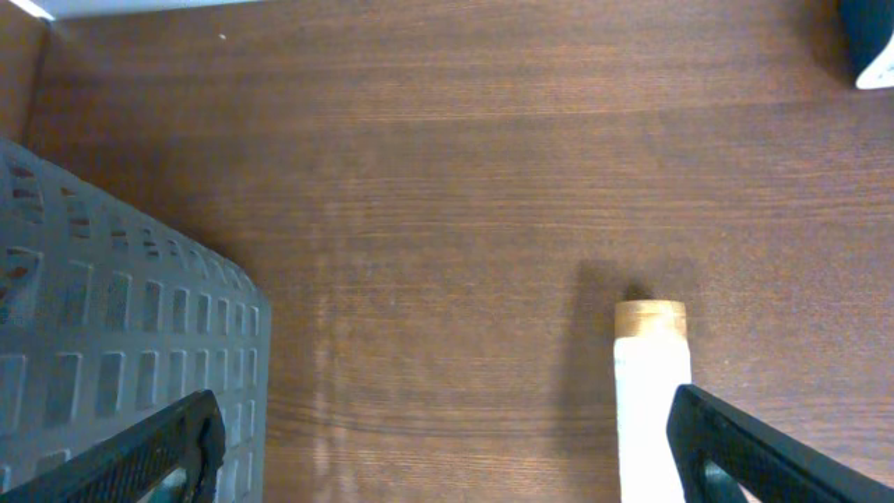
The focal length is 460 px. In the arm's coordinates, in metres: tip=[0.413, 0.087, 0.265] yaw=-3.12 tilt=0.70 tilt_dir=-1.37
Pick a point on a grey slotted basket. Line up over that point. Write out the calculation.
Grey slotted basket: pixel (134, 313)
Where the gripper would land: (495, 373)
Error right in the picture ≈ -0.166 m
Error up in the picture ≈ 0.031 m
Picture right, in the arm's axes = (cos(yaw), sin(yaw)) = (cos(-3.12), sin(-3.12)) = (-1.000, -0.022)
Picture up, in the arm's axes = (-sin(yaw), cos(yaw)) = (0.022, -1.000)
Move = error right × picture right + error up × picture up = -0.166 × (-1.000, -0.022) + 0.031 × (0.022, -1.000) = (0.167, -0.027) m
Goal = tip + move = (0.413, 0.087) + (0.167, -0.027) = (0.580, 0.060) m
Length of the move = √(0.167² + (-0.027)²) = 0.169 m
Lined up already (within 0.02 m)? 0.169 ≥ 0.02, so no
